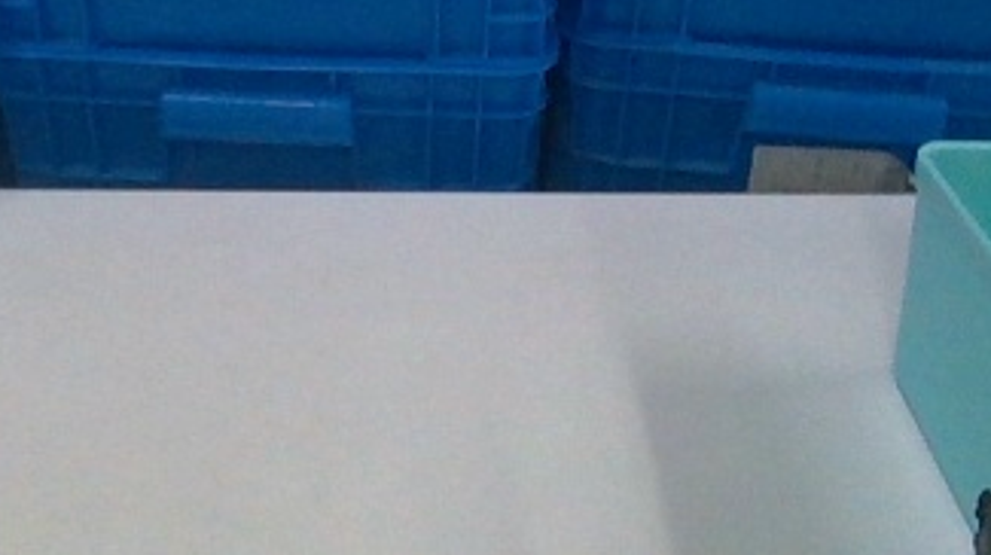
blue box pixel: <986, 291>
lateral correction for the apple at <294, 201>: no apple in this image
